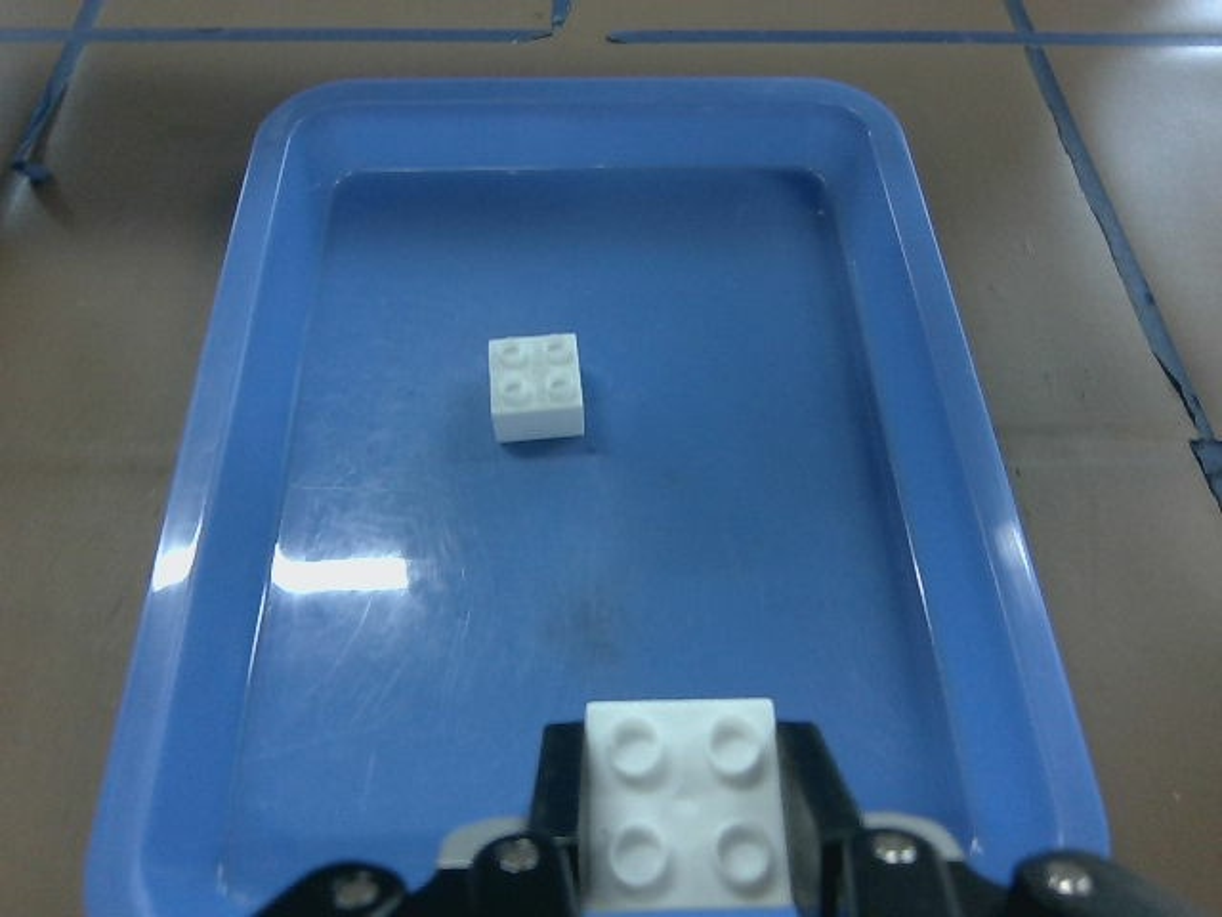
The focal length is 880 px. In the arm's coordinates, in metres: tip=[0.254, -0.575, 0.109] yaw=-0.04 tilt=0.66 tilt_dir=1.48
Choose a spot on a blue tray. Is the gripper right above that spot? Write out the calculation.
Blue tray: at (388, 593)
Going straight down, the gripper lands at: (682, 784)
Gap right in the image: about -0.081 m
Gap up in the image: about 0.083 m
Image right, in the arm's axes = (cos(yaw), sin(yaw)) = (cos(-0.04), sin(-0.04)) = (0.999, -0.040)
Image up, in the arm's axes = (-sin(yaw), cos(yaw)) = (0.040, 0.999)
Move = gap right * image right + gap up * image up = -0.081 * (0.999, -0.040) + 0.083 * (0.040, 0.999) = (-0.078, 0.086) m
New position = tip + move = (0.254, -0.575) + (-0.078, 0.086) = (0.176, -0.489) m
Distance to move = sqrt((-0.078)^2 + 0.086^2) = 0.116 m
Lined up (within 0.02 m)? 0.116 >= 0.02, so no
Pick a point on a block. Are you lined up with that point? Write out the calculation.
Block: at (531, 371)
Going straight down, the gripper lands at: (682, 784)
Gap right in the image: about -0.037 m
Gap up in the image: about 0.156 m
Image right, in the arm's axes = (cos(yaw), sin(yaw)) = (cos(-0.04), sin(-0.04)) = (0.999, -0.040)
Image up, in the arm's axes = (-sin(yaw), cos(yaw)) = (0.040, 0.999)
Move = gap right * image right + gap up * image up = -0.037 * (0.999, -0.040) + 0.156 * (0.040, 0.999) = (-0.031, 0.157) m
New position = tip + move = (0.254, -0.575) + (-0.031, 0.157) = (0.223, -0.418) m
Distance to move = sqrt((-0.031)^2 + 0.157^2) = 0.160 m
Lined up (within 0.02 m)? 0.160 >= 0.02, so no
